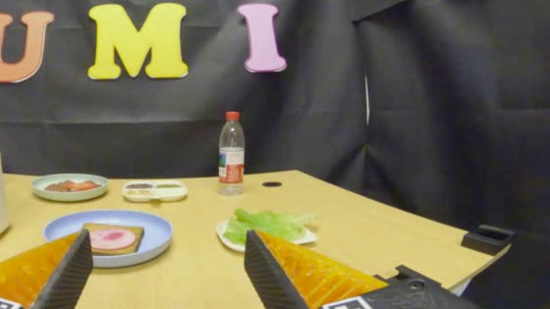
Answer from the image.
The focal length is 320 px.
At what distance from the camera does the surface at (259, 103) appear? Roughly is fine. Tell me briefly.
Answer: It's about 117 cm away.
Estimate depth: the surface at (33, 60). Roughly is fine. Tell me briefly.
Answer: It's about 81 cm away.
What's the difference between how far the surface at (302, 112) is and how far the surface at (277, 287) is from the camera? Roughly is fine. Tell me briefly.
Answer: I'd say 111 cm.
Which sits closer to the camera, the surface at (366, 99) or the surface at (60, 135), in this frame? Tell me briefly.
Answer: The surface at (60, 135), by the look of it.
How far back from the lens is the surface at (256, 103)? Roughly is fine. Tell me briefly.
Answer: Its depth is about 116 cm.
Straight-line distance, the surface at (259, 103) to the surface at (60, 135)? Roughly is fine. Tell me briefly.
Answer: 73 cm or so.
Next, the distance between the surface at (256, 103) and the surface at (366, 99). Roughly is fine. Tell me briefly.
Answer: Around 47 cm.
